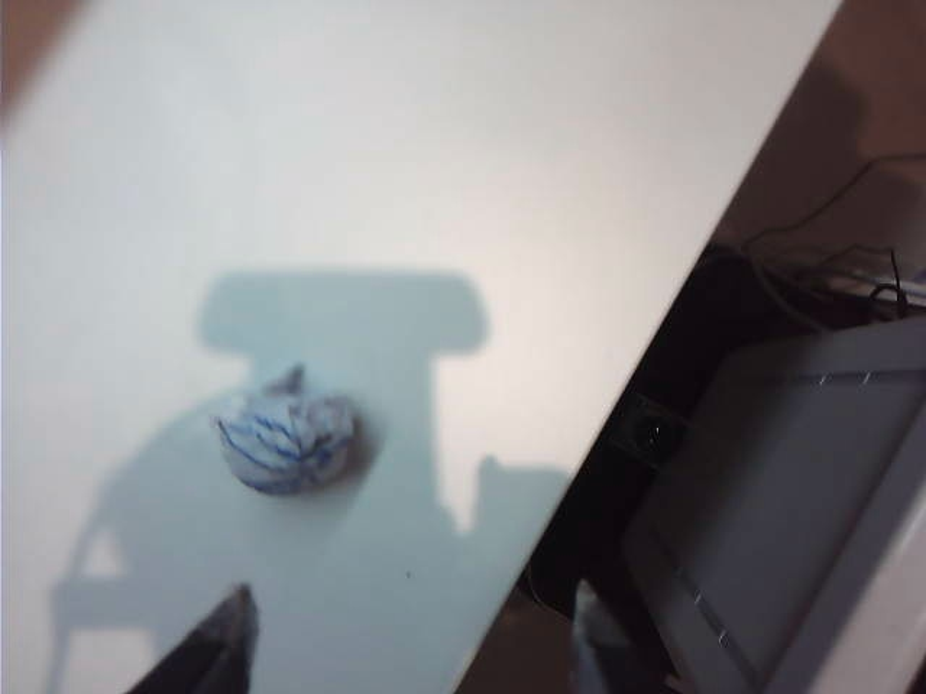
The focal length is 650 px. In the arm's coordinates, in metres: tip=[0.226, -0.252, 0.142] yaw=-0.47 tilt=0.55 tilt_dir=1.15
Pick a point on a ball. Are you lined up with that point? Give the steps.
Ball: pixel (288, 430)
Spot straight below the gripper: (455, 479)
Error right in the picture ~ -0.047 m
Error up in the picture ~ 0.017 m
Picture right, in the arm's axes = (cos(yaw), sin(yaw)) = (cos(-0.47), sin(-0.47)) = (0.892, -0.453)
Picture up, in the arm's axes = (-sin(yaw), cos(yaw)) = (0.453, 0.892)
Move = error right * picture right + error up * picture up = -0.047 * (0.892, -0.453) + 0.017 * (0.453, 0.892) = (-0.034, 0.036) m
New position = tip + move = (0.226, -0.252) + (-0.034, 0.036) = (0.192, -0.216) m
Distance to move = sqrt((-0.034)**2 + 0.036**2) = 0.050 m
Lined up (within 0.02 m)? 0.050 >= 0.02, so no
